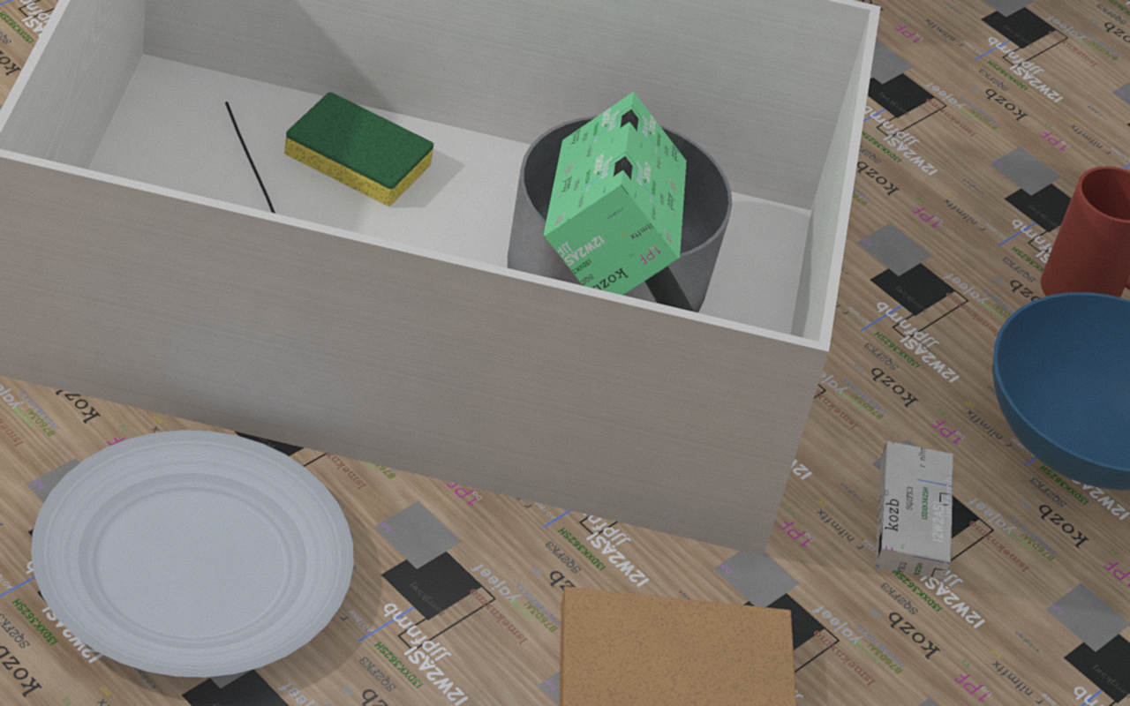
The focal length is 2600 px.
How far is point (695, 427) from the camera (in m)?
1.85
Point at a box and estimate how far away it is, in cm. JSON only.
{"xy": [617, 199], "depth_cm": 187.1}
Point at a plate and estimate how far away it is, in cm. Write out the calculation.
Location: (192, 553)
Endpoints: (31, 553), (352, 553)
Apparent size = 352 − 31 = 321 px
Actual size ≈ 22.4 cm
Depth = focal length × actual size / apparent size = 2600 × 22.4 / 321 = 181.4 cm
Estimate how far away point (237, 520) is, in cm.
187.6
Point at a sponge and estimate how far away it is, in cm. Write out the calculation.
Location: (358, 148)
Endpoints: (300, 119), (418, 178)
Apparent size = √((418 − 300)² + (178 − 119)²) = 132 px
Actual size ≈ 11.0 cm
Depth = focal length × actual size / apparent size = 2600 × 11.0 / 132 = 216.7 cm
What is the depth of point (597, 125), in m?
2.04
